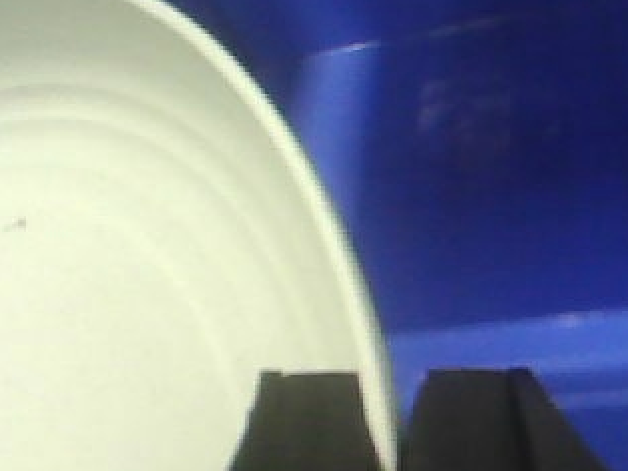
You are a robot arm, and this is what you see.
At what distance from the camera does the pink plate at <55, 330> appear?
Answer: I don't see the pink plate anywhere in the frame.
